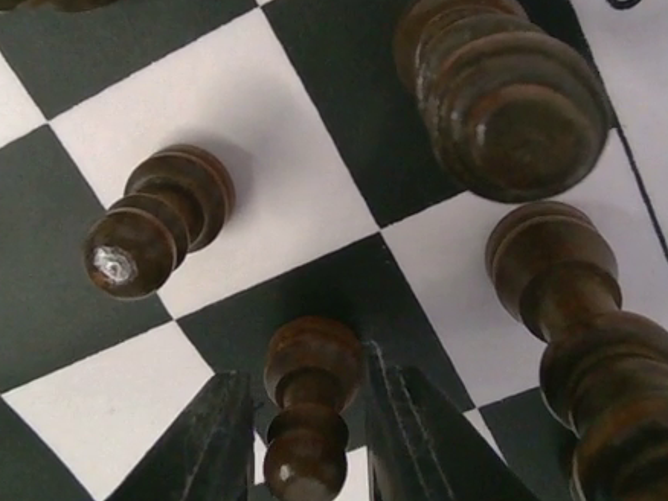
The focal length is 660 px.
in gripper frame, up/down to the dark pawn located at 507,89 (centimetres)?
5.8 cm up
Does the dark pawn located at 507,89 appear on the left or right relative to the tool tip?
right
